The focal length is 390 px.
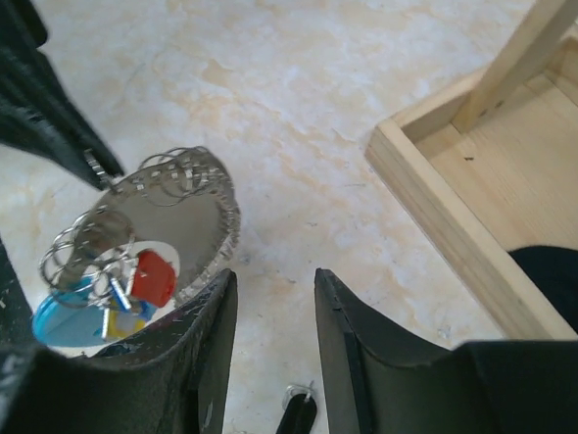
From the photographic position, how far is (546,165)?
360 mm

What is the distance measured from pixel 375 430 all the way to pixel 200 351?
0.122 ft

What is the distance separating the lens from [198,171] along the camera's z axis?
0.177 meters

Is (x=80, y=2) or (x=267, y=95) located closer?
(x=267, y=95)

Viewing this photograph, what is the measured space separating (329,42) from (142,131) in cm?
21.8

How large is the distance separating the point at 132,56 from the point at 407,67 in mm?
288

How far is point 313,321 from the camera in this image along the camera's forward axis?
30.3 cm

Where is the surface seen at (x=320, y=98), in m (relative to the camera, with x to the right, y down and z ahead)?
(0.032, -0.119, 0.387)

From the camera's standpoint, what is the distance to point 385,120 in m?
0.316

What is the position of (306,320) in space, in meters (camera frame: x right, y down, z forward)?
(0.014, 0.082, 0.303)

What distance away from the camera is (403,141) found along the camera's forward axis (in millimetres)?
308

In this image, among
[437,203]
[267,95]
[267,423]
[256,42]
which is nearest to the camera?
[267,423]

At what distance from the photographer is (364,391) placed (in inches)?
2.48

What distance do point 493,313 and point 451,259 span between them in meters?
0.053

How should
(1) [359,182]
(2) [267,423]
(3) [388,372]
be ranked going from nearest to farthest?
(3) [388,372], (2) [267,423], (1) [359,182]

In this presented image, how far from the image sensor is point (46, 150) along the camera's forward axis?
13.9 cm

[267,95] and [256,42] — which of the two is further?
[256,42]

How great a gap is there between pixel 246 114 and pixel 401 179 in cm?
16.2

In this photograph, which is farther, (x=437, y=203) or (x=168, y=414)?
(x=437, y=203)

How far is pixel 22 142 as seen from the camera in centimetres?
15.1

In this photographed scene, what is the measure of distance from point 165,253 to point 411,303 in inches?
8.25

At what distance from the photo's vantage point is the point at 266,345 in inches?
11.61

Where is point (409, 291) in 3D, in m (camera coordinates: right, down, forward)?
(0.100, 0.061, 0.314)
